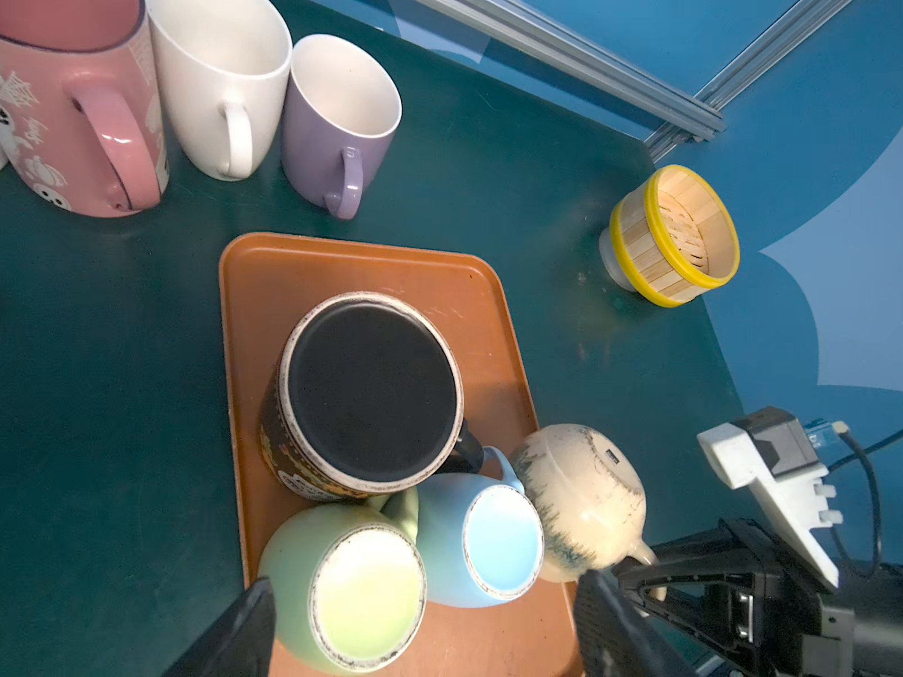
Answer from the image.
Prompt: How far past the fingertips, in the pointing direction, is the green mug at [354, 585]?
Response: 5.3 cm

Prompt: Lateral offset, tool tip to the green mug at [354, 585]?
Response: 3.3 cm left

